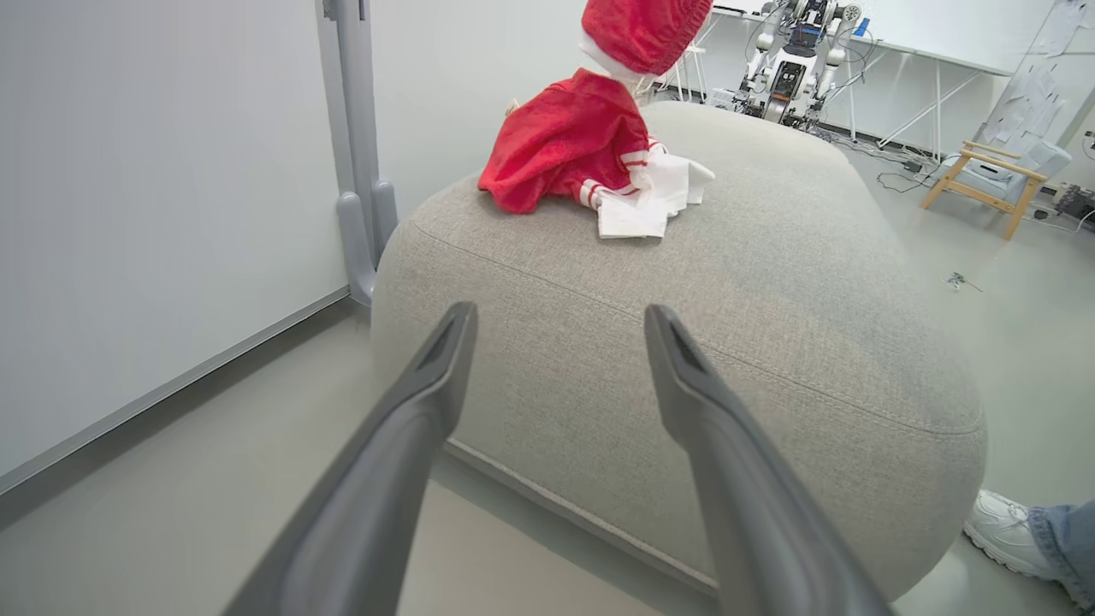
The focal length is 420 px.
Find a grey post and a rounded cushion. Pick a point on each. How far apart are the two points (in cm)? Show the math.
Grey post: pixel (356, 128), depth ≈ 60.7 cm
Rounded cushion: pixel (684, 283), depth ≈ 33.5 cm
Offset in the image plane ≈ 45.7 cm
Depth offset = 60.7 - 33.5 = 27.2 cm
Total distance = √(offset in the image plane² + depth offset²) = √(45.7² + 27.2²) = 53.2 cm
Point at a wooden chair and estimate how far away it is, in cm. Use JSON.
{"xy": [993, 174], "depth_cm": 213.1}
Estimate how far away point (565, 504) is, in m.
0.408
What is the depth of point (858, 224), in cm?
47.8
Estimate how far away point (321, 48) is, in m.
0.512
